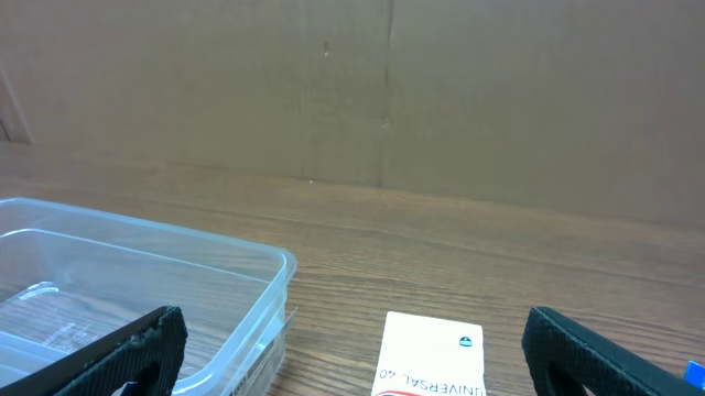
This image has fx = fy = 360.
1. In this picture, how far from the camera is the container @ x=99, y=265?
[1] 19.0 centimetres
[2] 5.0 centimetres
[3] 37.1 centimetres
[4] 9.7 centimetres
[3] 37.1 centimetres
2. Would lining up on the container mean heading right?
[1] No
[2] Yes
[1] No
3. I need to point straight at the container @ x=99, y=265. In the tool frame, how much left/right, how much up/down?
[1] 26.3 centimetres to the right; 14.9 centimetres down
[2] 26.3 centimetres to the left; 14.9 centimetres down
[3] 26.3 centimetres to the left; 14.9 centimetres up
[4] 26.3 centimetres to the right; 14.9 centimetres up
[2] 26.3 centimetres to the left; 14.9 centimetres down
